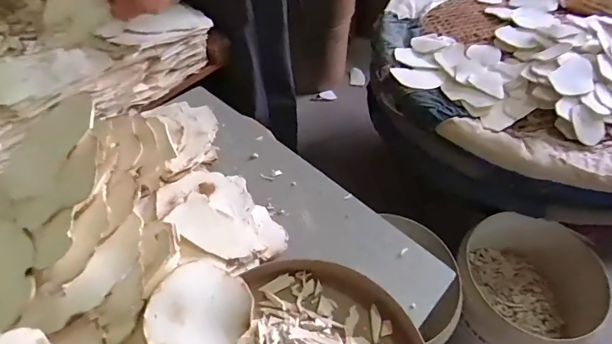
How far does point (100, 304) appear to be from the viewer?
0.490 metres

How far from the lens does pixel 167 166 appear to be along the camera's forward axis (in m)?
0.617

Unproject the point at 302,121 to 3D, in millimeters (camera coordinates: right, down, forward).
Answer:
(-10, -191, 1601)

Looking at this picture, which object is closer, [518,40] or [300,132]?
[518,40]

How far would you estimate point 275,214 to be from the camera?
66.6cm

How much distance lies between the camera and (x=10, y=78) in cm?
67.4

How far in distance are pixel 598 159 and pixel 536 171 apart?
0.363ft

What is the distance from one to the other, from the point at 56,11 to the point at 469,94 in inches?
28.94

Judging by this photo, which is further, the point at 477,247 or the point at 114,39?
the point at 477,247

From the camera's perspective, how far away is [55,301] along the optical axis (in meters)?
0.502

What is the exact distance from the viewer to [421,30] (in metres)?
1.068

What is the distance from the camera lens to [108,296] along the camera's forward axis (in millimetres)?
498

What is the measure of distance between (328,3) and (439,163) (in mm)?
788

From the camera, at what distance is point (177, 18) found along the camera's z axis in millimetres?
801

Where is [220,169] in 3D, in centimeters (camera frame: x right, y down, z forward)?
(-14.0, -0.4, 71.1)

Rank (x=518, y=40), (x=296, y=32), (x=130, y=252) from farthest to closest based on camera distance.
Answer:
(x=296, y=32) > (x=518, y=40) > (x=130, y=252)

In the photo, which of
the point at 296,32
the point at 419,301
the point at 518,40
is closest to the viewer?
the point at 419,301

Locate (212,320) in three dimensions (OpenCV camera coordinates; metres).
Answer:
(-0.107, 0.172, 0.499)

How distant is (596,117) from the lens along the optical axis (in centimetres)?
76.0

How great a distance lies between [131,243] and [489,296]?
0.733 metres

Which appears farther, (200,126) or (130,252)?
(200,126)

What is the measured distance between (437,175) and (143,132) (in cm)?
65.9
